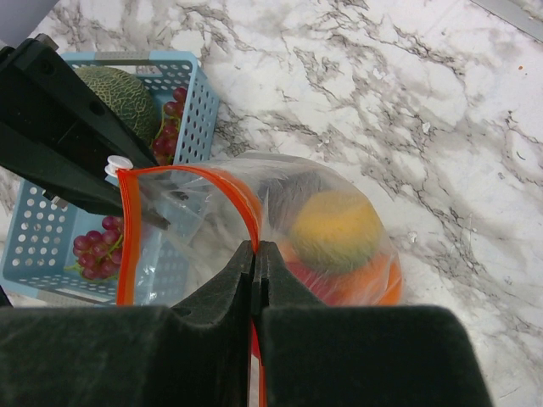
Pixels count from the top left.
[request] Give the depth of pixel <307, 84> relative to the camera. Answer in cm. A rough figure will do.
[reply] 41
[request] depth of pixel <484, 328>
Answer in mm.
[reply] 324
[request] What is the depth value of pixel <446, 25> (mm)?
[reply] 381
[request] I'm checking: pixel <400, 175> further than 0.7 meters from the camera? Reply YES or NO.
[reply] NO
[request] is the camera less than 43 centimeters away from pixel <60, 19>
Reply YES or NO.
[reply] NO
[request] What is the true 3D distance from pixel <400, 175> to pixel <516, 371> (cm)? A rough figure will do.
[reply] 22
